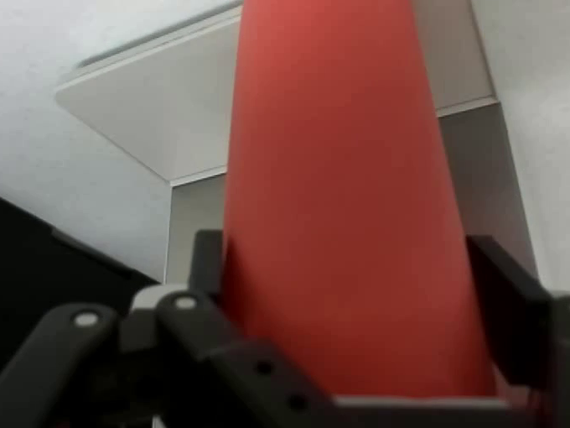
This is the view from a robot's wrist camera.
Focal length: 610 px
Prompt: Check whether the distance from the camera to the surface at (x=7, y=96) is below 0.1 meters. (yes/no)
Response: No.

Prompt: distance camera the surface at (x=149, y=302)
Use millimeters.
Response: 130 millimeters.

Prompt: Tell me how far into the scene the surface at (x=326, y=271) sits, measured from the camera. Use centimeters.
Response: 14.2 centimeters.

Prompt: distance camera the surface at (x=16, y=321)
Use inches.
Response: 15.5 inches.

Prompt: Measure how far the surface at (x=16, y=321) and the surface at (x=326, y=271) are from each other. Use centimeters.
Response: 31.8 centimeters.

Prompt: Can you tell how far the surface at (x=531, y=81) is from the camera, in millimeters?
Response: 303 millimeters.

